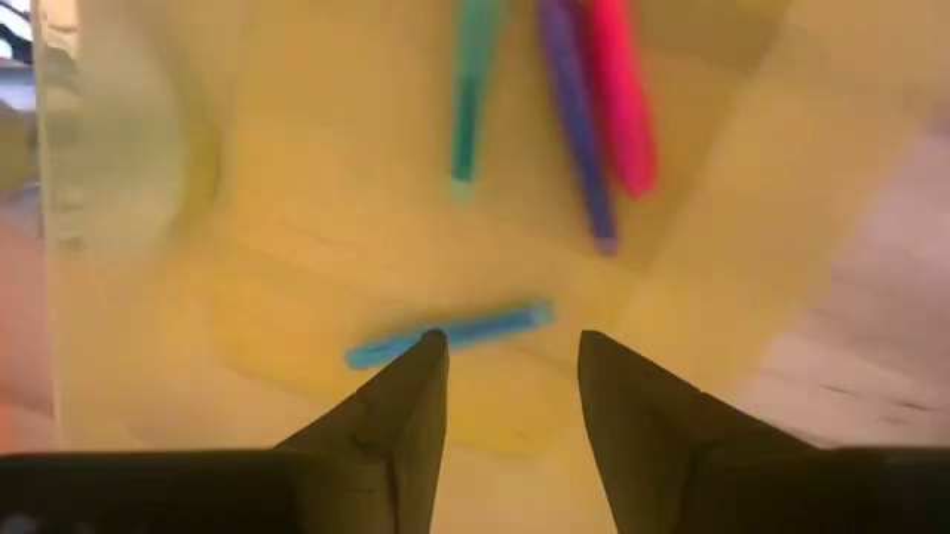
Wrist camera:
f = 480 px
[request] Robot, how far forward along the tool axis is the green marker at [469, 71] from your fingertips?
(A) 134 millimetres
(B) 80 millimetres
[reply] B
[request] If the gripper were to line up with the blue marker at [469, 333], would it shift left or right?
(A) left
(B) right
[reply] A
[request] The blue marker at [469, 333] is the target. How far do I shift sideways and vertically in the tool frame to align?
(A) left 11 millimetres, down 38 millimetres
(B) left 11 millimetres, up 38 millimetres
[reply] A
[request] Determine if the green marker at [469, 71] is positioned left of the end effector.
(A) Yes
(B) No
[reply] A
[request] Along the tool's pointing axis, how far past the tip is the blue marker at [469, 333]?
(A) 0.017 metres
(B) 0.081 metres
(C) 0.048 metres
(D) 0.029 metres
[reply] B
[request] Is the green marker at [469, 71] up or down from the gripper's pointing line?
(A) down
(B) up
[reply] B
